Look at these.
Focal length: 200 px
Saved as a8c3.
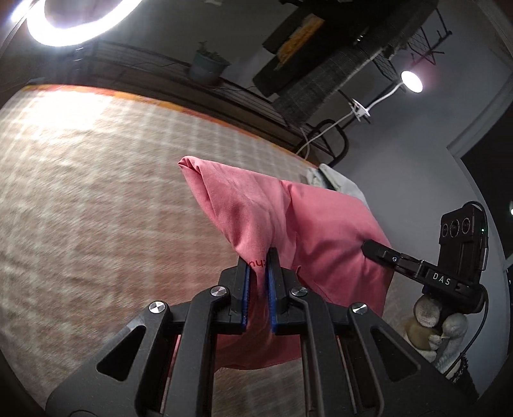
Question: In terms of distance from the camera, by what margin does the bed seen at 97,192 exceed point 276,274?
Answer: 9.4cm more distance.

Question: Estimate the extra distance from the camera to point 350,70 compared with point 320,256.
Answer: Close to 34.4cm.

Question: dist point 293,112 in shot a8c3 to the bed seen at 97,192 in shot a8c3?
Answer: About 67.9cm.

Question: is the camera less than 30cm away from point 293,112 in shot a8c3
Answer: nope

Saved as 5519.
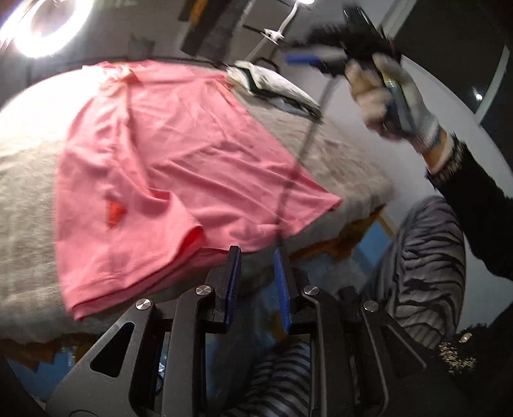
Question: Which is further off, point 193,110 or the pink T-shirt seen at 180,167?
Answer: Point 193,110 is deeper.

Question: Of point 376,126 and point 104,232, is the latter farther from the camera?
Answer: nope

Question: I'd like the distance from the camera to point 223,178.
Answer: 23.7cm.

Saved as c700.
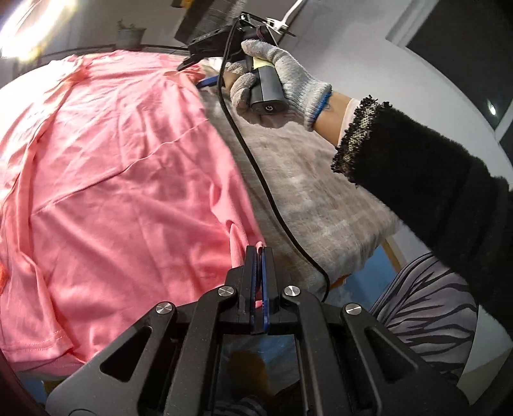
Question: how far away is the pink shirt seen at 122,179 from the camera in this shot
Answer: It's roughly 15.6cm from the lens.

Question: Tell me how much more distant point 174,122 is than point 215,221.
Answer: It's 5.6cm deeper.

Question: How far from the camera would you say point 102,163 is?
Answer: Around 15.5cm.

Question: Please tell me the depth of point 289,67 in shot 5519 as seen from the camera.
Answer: Close to 140.2cm.

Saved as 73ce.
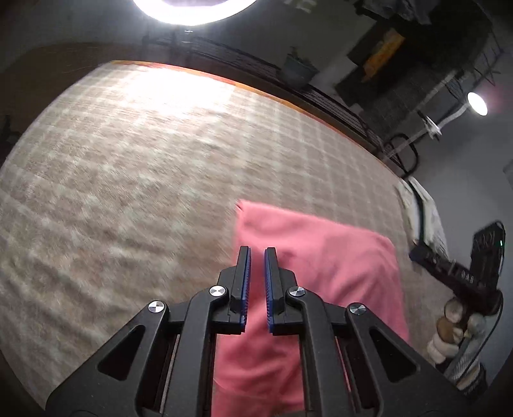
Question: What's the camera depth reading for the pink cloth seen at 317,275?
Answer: Roughly 16.8cm.

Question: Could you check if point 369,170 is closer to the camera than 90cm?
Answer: yep

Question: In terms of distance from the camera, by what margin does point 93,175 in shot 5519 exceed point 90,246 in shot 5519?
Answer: It's 3.3cm farther away.

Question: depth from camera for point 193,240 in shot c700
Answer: I'd say 15.3cm.

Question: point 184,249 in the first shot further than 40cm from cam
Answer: nope

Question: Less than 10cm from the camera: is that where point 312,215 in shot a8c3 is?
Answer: nope

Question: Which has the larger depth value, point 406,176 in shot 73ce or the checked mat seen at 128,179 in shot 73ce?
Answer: Point 406,176 in shot 73ce is the farther one.

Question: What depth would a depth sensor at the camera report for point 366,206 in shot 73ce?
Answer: About 32.6cm from the camera.

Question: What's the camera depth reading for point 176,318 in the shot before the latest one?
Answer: I'd estimate 6.4cm.

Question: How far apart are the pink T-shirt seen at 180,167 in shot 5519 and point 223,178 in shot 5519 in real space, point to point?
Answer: They're about 5.5cm apart.

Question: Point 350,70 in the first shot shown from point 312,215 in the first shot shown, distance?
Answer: About 64.3cm.

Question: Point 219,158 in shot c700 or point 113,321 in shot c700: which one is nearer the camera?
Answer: Closer: point 113,321 in shot c700

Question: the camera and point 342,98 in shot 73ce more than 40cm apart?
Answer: yep

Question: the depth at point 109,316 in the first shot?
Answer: Looks like 12.7cm.

